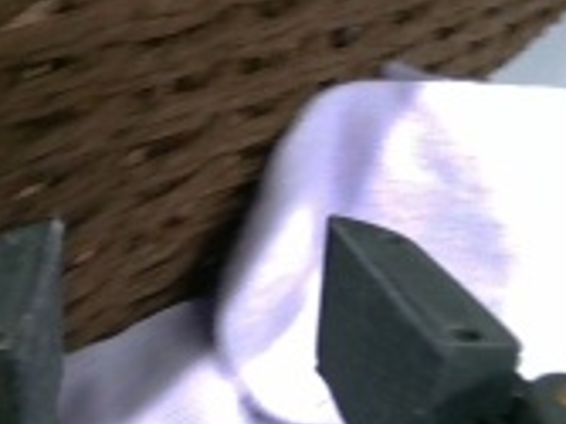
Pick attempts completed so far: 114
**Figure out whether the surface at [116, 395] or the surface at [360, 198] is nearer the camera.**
The surface at [116, 395]

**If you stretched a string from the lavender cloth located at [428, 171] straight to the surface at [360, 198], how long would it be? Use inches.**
0.7 in

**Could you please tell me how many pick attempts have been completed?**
114 pick attempts

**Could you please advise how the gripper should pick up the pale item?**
Pinch a raised fold gently and lift slowly, so it doesn't snag or slip.

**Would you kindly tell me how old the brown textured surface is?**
I'm sorry, but its age can't be told from the photo.

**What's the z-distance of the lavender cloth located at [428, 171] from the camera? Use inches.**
7.4 in

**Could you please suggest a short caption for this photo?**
Gripper above rumpled fabric

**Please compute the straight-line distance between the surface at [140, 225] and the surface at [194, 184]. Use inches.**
0.6 in

